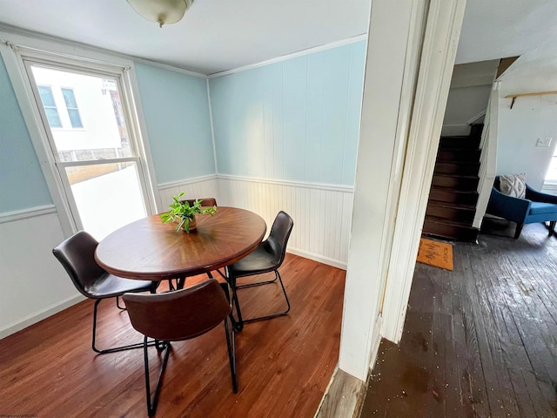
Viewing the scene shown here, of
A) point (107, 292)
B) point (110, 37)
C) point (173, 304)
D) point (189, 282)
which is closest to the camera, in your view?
point (173, 304)

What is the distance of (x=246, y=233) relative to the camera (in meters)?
1.52

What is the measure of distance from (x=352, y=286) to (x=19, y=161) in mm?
2571

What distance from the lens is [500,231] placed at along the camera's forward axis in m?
3.27

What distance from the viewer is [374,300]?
108cm

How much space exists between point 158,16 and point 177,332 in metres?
1.67

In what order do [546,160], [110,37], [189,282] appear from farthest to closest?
[546,160] > [189,282] > [110,37]

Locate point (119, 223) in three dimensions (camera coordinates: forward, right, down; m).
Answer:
(2.40, -1.78, 0.16)

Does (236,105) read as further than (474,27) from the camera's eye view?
Yes

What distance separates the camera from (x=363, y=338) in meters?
1.17

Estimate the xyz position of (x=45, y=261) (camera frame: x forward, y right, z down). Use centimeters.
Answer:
(183, -199, 45)

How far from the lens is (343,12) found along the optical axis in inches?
58.1

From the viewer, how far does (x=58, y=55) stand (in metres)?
1.78

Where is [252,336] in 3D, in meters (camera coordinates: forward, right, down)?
(1.62, -0.19, 0.96)

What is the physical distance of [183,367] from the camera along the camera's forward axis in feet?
4.60

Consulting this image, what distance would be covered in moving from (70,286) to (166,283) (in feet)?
2.62

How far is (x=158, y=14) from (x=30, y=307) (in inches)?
95.4

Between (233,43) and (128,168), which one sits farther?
(128,168)

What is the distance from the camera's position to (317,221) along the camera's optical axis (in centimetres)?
250

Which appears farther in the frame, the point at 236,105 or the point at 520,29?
the point at 236,105

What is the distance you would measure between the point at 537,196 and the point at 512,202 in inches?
28.4

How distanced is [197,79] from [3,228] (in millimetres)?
2386

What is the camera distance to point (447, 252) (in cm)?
268
